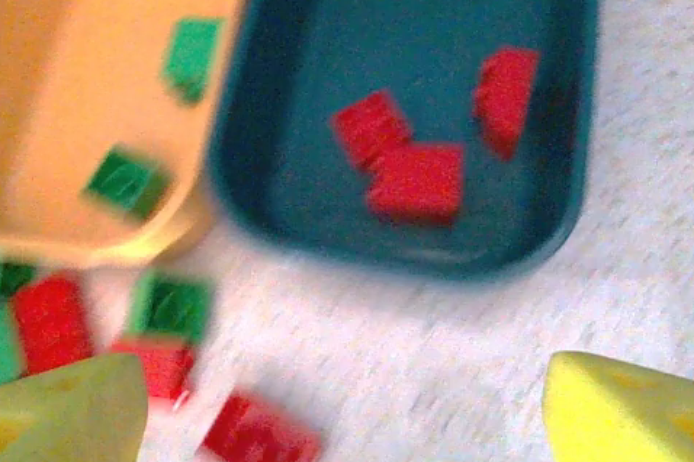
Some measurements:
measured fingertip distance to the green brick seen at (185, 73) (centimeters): 25
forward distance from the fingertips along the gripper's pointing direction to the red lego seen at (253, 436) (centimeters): 11
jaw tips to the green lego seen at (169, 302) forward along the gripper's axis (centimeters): 16
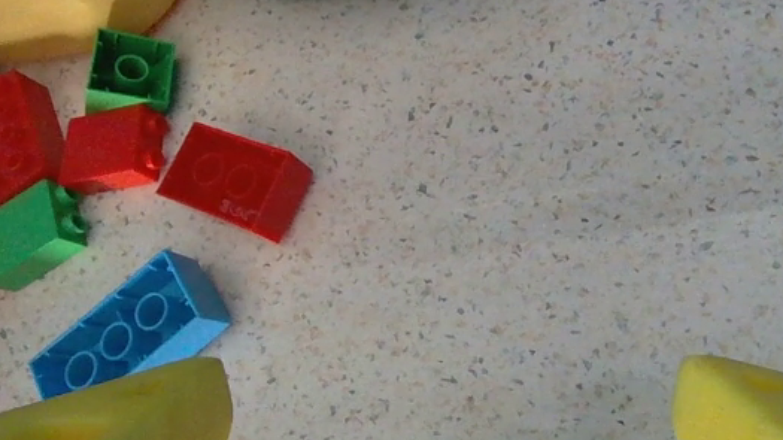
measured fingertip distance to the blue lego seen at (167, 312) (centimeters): 15
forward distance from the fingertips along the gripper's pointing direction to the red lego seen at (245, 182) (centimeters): 12
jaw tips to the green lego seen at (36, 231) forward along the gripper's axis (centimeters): 13
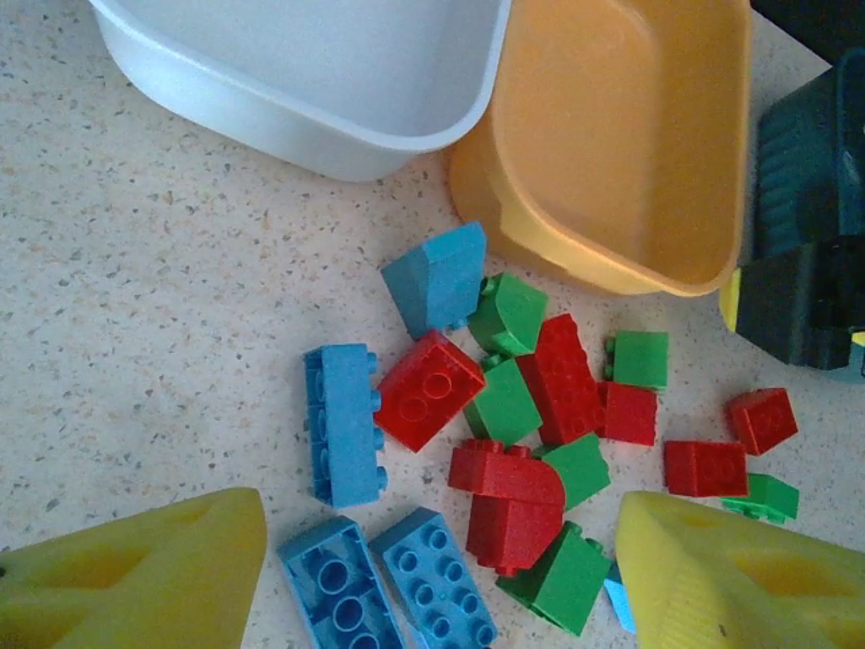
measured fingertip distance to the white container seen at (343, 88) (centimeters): 23
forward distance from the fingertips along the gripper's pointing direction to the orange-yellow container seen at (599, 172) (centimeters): 28
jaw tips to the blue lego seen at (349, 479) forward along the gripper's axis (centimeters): 9
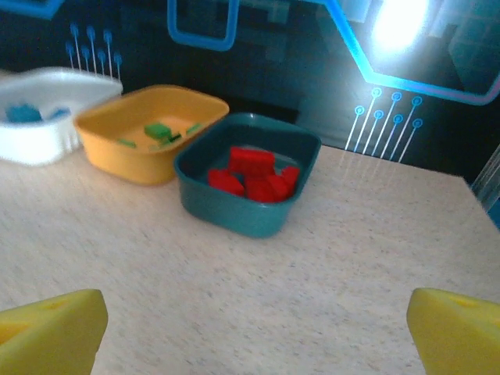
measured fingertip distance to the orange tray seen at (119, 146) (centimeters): 36
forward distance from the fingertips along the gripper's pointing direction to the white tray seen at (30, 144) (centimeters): 33
